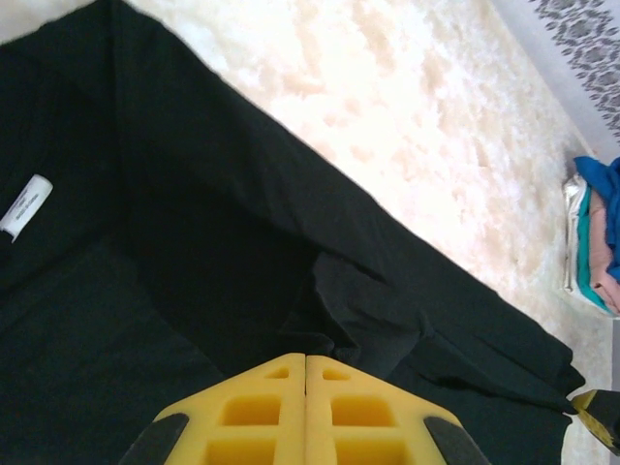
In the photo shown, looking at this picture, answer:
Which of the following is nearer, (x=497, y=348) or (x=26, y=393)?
(x=26, y=393)

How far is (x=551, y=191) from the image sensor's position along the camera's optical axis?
0.604m

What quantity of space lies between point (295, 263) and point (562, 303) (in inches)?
20.83

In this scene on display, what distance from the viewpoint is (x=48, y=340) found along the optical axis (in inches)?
7.75

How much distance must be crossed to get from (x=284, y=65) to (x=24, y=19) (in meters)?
0.173

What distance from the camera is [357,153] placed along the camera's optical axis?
13.79 inches

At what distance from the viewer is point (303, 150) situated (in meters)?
0.289

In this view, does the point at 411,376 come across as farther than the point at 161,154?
Yes

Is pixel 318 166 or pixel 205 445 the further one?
pixel 318 166

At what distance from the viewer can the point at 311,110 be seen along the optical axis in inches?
12.69

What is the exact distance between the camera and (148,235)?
226 millimetres

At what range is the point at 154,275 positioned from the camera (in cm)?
22.7

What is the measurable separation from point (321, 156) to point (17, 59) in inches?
7.77

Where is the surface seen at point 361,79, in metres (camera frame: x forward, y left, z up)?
(0.365, -0.056, 0.150)

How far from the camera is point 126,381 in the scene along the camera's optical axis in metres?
0.217

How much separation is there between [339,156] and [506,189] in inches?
11.84

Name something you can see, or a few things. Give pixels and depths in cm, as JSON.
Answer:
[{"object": "white label", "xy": [24, 205], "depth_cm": 19.6}]

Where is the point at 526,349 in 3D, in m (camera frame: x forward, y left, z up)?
(0.462, -0.273, -0.139)
